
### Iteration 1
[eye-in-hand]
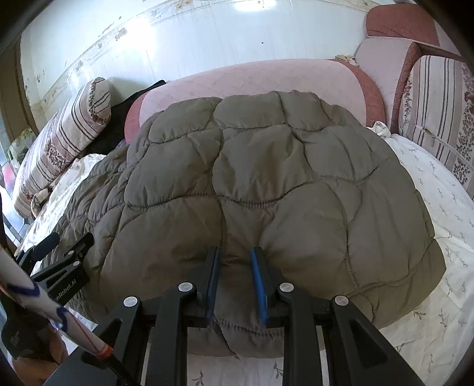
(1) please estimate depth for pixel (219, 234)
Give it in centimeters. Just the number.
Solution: 13.5
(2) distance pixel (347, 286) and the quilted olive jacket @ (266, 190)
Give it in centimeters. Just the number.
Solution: 10.0

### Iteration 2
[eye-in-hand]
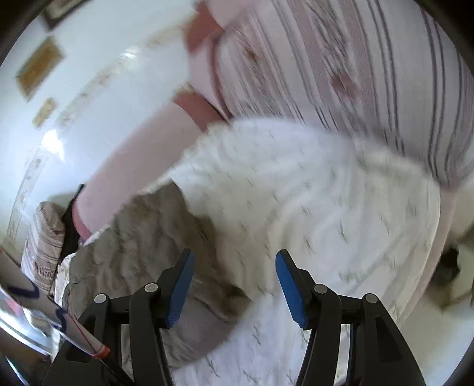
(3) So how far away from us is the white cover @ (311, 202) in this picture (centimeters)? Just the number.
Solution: 24.9
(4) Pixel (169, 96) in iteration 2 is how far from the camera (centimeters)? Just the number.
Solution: 78.1
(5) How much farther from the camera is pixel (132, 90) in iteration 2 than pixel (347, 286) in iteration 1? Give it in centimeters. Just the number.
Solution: 57.6
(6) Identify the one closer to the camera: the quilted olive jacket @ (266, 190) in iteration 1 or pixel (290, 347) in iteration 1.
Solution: pixel (290, 347) in iteration 1
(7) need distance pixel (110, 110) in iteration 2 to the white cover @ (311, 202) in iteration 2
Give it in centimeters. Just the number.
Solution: 97.4
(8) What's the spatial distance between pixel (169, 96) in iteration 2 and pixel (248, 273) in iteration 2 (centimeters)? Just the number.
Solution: 92.0
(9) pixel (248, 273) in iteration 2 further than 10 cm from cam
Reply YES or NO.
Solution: YES
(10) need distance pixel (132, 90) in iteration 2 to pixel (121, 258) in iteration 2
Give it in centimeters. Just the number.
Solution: 85.1
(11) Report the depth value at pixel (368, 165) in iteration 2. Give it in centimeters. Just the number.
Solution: 22.0
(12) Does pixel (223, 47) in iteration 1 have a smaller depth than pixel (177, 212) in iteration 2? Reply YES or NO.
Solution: NO
